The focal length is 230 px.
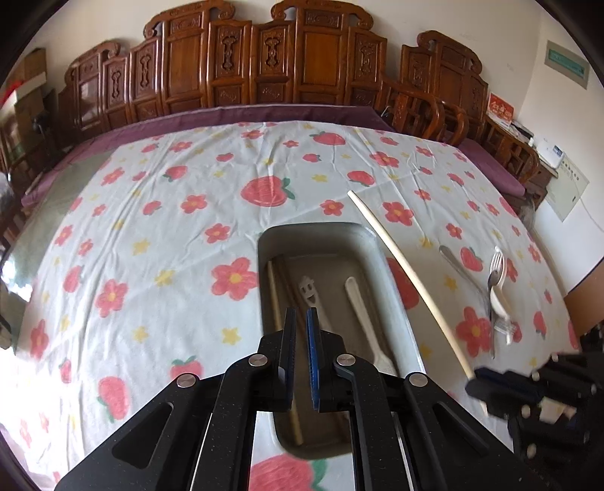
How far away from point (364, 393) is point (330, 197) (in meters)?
0.318

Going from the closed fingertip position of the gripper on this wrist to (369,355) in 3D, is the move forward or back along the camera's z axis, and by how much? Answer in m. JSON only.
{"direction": "forward", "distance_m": 0.078}

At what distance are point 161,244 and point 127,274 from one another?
65mm

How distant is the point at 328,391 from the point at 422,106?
1.014 metres

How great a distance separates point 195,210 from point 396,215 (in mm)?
306

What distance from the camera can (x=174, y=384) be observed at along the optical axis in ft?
0.204

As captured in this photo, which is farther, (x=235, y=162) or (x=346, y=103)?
(x=346, y=103)

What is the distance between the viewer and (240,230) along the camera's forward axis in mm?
296

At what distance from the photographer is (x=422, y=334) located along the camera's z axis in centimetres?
22.5

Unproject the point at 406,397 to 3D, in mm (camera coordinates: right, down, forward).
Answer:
(35, 47, 63)

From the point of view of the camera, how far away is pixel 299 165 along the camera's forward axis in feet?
1.311

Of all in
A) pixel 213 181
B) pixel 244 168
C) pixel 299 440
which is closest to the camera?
pixel 299 440

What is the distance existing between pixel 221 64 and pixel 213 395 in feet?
4.278

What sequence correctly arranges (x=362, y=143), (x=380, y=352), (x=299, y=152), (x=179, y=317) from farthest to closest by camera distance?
(x=362, y=143)
(x=299, y=152)
(x=179, y=317)
(x=380, y=352)

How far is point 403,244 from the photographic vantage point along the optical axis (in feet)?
0.993

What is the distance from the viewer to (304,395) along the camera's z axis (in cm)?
18.3

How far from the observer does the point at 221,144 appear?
0.444 m

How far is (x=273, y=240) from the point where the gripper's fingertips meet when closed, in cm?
12.4

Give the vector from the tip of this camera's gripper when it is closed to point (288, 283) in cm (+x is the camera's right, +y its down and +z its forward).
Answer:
(-1.4, -0.6, 12.0)

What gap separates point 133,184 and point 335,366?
47.9 cm

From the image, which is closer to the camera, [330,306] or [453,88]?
[330,306]

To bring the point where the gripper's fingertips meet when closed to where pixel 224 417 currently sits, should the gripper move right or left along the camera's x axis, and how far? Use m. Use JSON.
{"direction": "left", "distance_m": 0.021}

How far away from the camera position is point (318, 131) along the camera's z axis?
1.662 ft

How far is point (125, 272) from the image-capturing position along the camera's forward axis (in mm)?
240

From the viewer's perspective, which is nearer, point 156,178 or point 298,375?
point 298,375

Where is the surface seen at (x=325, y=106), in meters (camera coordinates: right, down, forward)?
(0.118, -0.743, 0.968)

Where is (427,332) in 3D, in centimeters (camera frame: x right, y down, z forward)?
(14.3, 8.6, 22.6)
